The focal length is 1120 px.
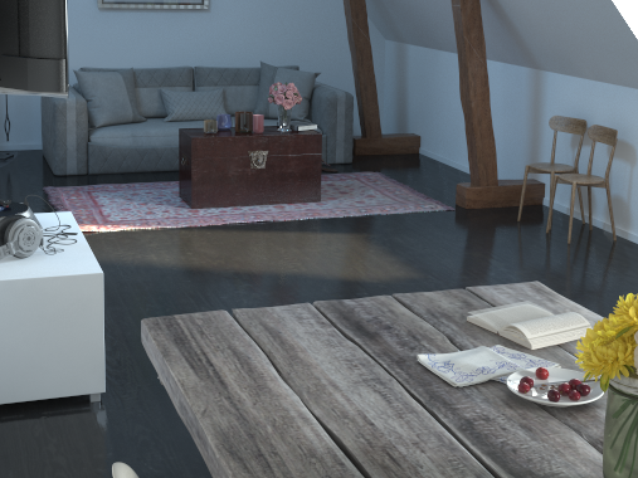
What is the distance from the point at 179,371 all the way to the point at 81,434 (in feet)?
5.66

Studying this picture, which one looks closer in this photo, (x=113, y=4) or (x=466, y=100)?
(x=466, y=100)

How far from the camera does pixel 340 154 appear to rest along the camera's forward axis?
9.31 meters

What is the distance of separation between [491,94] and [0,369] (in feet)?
17.3

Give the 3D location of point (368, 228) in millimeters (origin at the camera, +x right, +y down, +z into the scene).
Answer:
(315, -70, 7138)

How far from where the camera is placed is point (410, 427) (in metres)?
2.19

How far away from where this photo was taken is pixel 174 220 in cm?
725

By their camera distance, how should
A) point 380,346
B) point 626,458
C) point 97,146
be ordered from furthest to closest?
point 97,146 > point 380,346 > point 626,458

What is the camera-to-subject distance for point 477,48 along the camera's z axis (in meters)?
7.48

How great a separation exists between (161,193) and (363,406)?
596 cm

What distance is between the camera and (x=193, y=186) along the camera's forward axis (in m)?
7.56

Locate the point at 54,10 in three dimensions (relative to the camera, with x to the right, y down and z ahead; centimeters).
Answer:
(-105, -91, 447)

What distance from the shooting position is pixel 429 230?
7094 millimetres

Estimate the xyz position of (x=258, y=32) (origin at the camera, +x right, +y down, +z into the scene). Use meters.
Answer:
(-0.55, -1.90, 10.16)

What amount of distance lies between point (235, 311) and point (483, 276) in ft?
11.1

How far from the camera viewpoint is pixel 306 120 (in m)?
9.40

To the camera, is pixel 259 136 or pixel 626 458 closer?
pixel 626 458

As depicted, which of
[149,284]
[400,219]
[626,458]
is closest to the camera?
[626,458]

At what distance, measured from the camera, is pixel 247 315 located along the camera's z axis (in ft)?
9.41

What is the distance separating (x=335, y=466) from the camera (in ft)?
6.67

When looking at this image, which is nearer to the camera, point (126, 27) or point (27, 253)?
point (27, 253)

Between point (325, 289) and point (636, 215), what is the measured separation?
2.23 m

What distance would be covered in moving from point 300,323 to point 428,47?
281 inches
